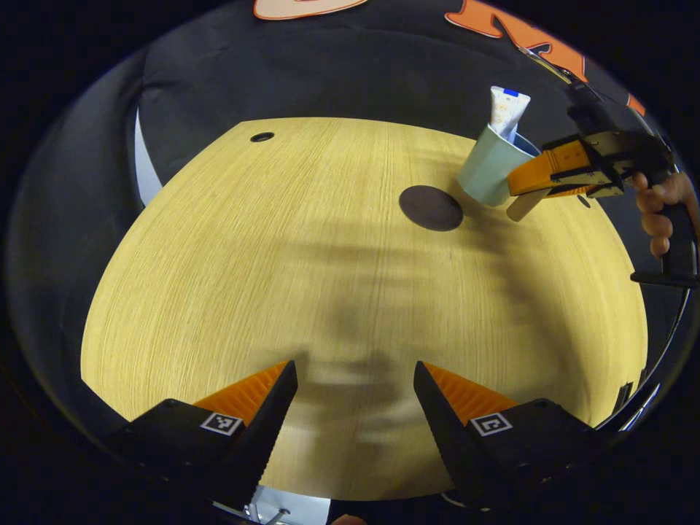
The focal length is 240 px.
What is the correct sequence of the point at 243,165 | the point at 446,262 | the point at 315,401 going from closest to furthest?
the point at 315,401 → the point at 446,262 → the point at 243,165

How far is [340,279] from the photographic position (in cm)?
20.7

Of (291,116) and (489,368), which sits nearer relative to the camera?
(489,368)

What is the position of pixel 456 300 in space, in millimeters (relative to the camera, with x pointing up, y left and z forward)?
(-40, -100, 200)

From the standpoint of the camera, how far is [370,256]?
22.3 centimetres

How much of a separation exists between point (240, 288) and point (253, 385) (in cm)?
11.8

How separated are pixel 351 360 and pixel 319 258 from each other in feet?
0.356

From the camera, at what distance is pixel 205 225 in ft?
0.785

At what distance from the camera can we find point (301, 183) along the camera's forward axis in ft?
0.935

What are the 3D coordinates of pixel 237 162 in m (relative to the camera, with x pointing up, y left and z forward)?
(0.187, 0.187, 0.321)

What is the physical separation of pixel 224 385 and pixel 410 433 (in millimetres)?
156

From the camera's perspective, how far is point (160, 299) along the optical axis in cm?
18.4

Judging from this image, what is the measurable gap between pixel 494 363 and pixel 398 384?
0.095 meters

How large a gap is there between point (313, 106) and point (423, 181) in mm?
399

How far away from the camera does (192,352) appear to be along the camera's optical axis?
15.9 cm

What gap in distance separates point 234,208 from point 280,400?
0.246 metres

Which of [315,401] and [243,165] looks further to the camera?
[243,165]

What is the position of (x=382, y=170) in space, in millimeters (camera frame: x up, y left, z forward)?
(149, -46, 309)

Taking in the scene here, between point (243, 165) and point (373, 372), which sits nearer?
point (373, 372)

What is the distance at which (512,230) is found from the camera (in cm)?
26.4

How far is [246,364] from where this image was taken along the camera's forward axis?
16.0 centimetres

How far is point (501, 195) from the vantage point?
21.3cm

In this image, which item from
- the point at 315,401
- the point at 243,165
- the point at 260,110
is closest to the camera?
the point at 315,401
